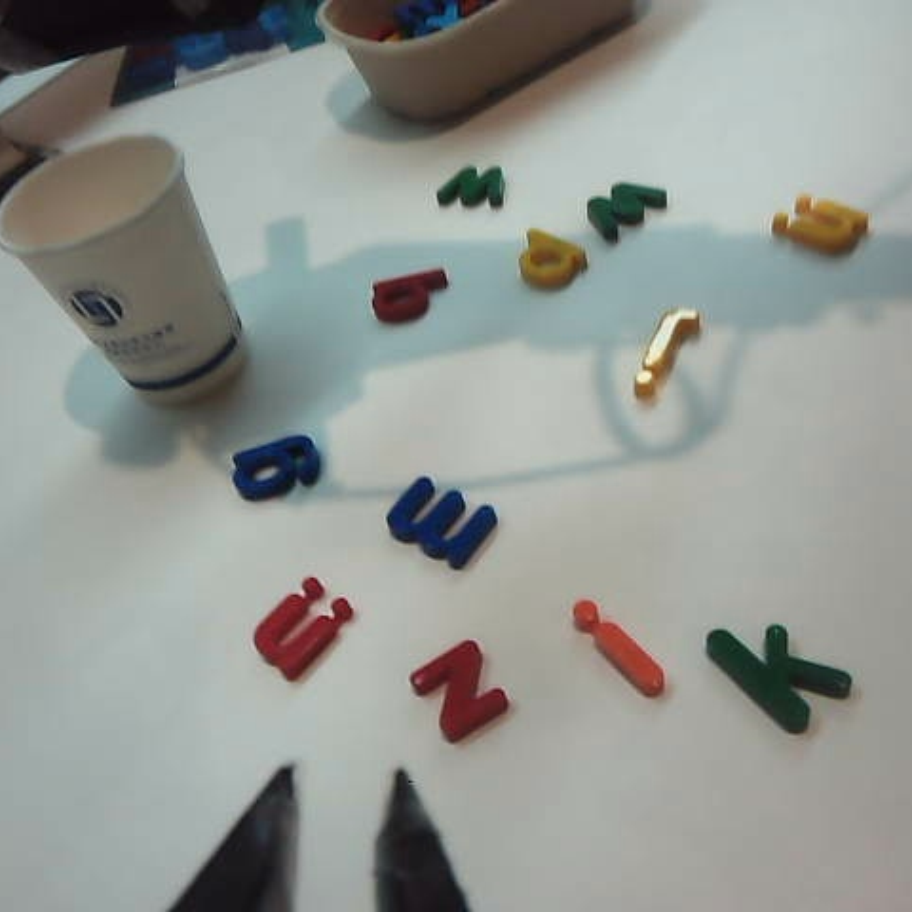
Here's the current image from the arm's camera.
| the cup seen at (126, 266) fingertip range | 25 cm |
